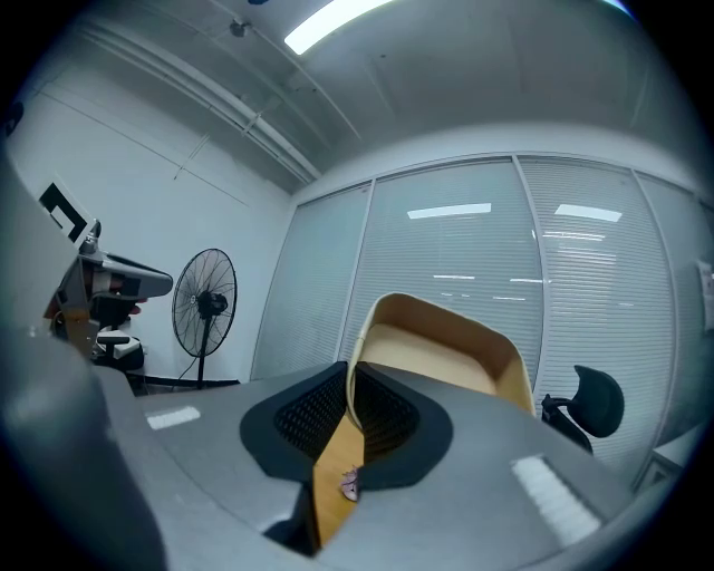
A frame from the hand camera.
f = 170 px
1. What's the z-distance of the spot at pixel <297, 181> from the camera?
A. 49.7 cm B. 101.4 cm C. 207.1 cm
C. 207.1 cm
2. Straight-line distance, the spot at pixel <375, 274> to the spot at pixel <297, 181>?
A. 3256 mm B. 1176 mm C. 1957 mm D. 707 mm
C. 1957 mm
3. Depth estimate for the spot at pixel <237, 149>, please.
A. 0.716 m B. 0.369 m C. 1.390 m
C. 1.390 m
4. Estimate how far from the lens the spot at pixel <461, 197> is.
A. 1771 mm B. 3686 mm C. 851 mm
C. 851 mm
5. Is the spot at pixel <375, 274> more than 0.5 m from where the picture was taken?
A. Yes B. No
A. Yes
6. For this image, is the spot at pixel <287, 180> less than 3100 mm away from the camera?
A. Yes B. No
A. Yes
